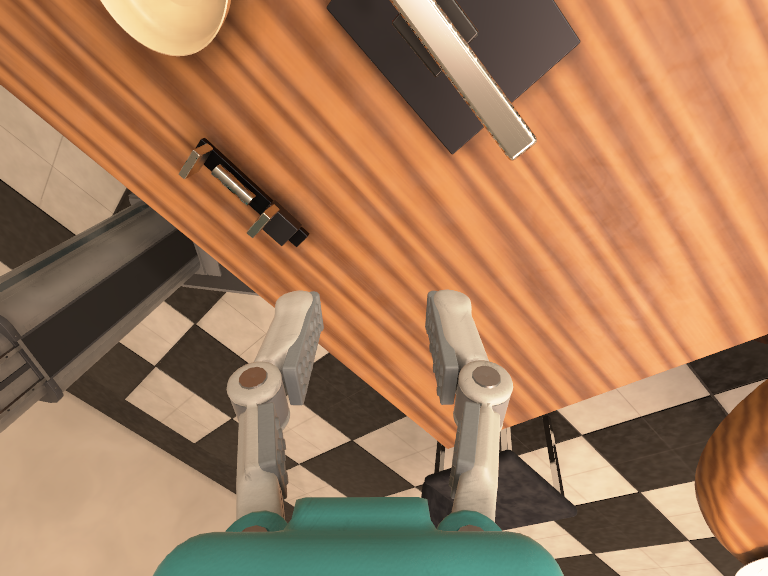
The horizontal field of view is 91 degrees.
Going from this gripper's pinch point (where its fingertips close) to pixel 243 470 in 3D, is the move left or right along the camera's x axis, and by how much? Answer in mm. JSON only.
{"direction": "left", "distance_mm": 25}

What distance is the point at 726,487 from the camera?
2.799 ft

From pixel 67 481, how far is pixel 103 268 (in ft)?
8.190

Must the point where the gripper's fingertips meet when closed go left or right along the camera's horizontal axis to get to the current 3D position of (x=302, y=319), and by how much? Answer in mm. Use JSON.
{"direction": "left", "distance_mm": 20}

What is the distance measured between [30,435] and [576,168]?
3582 millimetres

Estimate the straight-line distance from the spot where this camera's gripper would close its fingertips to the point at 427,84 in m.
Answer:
0.467

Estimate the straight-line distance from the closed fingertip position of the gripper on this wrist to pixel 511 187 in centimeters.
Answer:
50.9

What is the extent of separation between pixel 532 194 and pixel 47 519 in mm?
3454

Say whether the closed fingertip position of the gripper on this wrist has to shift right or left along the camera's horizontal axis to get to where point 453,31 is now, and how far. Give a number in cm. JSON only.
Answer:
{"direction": "right", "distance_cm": 5.5}

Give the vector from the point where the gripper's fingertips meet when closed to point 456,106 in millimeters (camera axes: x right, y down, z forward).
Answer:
(98, -251, 380)

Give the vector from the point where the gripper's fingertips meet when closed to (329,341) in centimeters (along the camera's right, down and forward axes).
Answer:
(-11.5, 10.3, 70.8)

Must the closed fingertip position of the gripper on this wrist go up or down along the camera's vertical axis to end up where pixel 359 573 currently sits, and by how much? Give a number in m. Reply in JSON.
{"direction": "down", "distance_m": 0.024}

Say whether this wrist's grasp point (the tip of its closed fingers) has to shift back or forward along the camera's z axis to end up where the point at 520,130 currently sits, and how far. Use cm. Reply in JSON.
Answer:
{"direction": "forward", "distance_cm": 17.3}

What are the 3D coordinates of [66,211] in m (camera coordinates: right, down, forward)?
(-1.520, -0.366, 1.824)

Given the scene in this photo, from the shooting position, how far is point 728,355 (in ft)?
5.096

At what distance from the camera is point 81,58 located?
58.1 cm

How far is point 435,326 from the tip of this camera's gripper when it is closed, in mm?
20

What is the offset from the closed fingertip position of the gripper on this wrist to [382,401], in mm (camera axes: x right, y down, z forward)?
(-5, 633, 2048)

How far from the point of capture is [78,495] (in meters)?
2.613

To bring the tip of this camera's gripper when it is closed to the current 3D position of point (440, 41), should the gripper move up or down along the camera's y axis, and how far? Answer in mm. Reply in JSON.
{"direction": "up", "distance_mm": 200}
